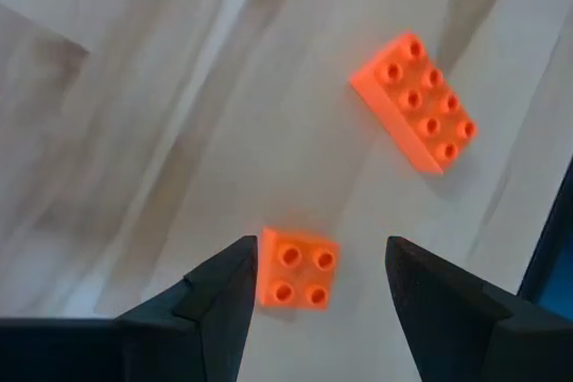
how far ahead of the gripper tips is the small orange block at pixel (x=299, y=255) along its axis 41 millimetres
